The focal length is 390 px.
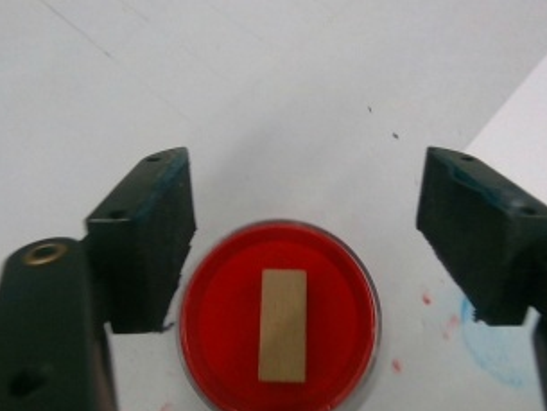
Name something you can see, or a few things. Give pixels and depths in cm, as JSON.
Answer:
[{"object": "small tan rectangular strip", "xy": [282, 325], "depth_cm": 12.6}]

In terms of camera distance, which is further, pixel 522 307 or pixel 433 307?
pixel 433 307

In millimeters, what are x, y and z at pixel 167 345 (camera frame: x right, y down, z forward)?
(-44, 59, 166)

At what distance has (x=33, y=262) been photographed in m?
0.071

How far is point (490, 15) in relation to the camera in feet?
0.652

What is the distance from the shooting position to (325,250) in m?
0.157

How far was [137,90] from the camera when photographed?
0.208 meters

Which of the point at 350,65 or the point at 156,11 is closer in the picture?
the point at 350,65

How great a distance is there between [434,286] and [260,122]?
0.110m

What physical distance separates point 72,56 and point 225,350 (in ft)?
0.597

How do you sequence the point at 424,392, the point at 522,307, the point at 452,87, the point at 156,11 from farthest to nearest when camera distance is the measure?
the point at 156,11 > the point at 452,87 > the point at 424,392 > the point at 522,307

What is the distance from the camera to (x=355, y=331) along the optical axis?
0.482ft

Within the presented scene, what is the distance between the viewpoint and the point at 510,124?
0.587 ft

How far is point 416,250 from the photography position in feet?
0.548

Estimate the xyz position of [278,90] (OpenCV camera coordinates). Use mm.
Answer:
(3, -59, 199)

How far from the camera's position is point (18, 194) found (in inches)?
7.73

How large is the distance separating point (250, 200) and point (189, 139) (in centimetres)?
4.6

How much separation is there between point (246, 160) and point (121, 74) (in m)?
0.089
